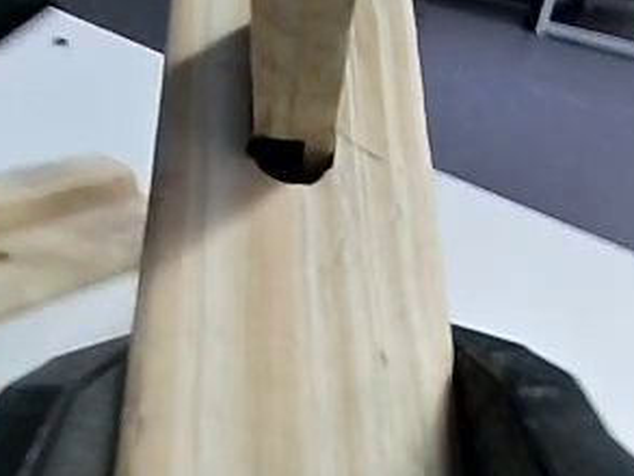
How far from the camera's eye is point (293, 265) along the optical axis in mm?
86

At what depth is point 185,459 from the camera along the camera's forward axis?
0.072 m

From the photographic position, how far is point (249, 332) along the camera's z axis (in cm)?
8.1

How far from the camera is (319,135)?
0.089m

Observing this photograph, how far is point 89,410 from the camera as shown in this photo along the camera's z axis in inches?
2.81

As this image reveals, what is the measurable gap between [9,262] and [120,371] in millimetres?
242

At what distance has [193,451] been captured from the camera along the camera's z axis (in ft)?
0.239

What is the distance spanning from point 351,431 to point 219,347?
0.019 meters

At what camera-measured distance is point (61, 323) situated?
0.285 meters

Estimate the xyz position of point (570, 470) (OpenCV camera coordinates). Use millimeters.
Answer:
(23, 21, 58)

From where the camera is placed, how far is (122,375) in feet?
0.262

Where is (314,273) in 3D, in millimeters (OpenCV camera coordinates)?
(0, 5, 86)

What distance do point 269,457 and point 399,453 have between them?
15 millimetres

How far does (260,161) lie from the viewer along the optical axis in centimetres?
9.3

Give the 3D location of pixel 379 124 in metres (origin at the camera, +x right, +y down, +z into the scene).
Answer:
(0.010, -0.017, 0.102)

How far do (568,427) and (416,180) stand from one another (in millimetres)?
45
